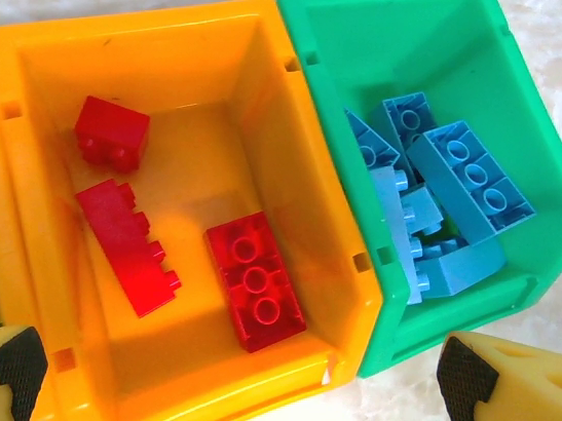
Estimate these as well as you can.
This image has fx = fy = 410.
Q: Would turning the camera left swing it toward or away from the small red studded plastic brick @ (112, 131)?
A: toward
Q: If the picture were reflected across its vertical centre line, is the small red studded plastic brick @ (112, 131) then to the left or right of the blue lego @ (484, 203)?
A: right
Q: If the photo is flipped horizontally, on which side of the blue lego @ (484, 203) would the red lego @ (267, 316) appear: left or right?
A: right
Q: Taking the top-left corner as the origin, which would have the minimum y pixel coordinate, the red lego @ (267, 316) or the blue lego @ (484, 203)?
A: the blue lego
